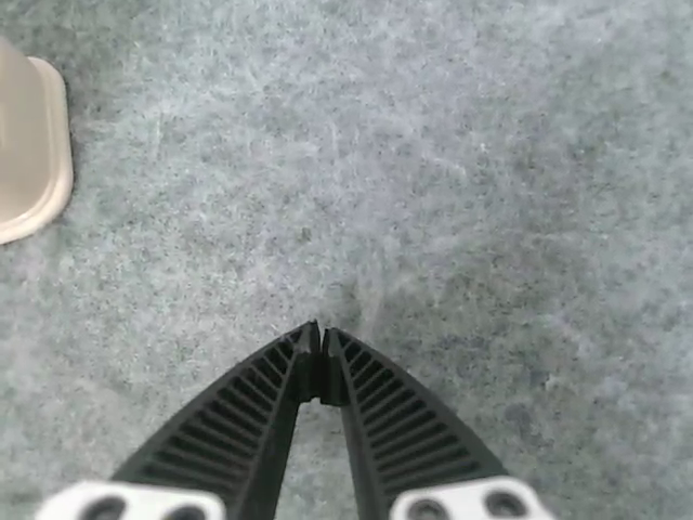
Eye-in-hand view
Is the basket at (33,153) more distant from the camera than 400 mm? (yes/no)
no
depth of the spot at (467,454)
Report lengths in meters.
0.086 m
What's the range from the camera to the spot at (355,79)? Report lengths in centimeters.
16.5 cm
